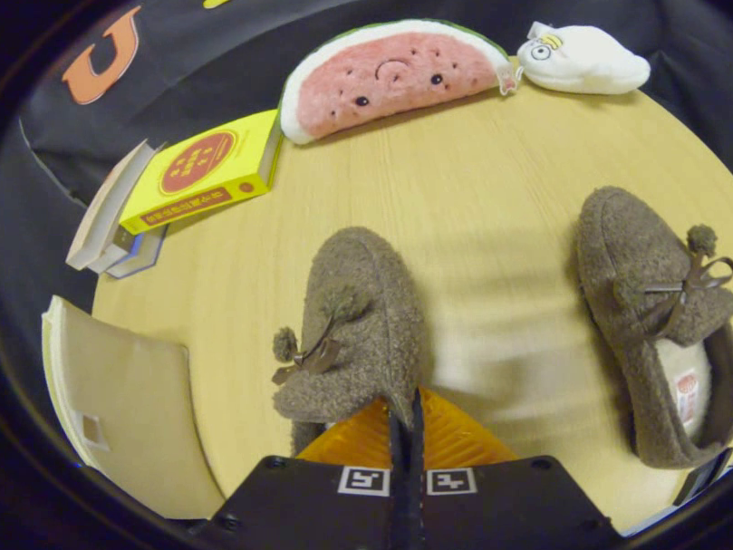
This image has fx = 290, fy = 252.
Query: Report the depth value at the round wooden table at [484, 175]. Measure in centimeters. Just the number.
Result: 23.6
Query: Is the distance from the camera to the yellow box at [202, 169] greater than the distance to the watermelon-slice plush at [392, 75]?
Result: Yes.
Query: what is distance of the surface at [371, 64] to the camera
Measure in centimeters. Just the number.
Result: 23.9
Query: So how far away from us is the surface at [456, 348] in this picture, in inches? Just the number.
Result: 6.8
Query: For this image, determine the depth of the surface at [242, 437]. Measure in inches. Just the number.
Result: 7.4
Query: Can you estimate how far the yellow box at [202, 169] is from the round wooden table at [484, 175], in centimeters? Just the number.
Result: 34.4
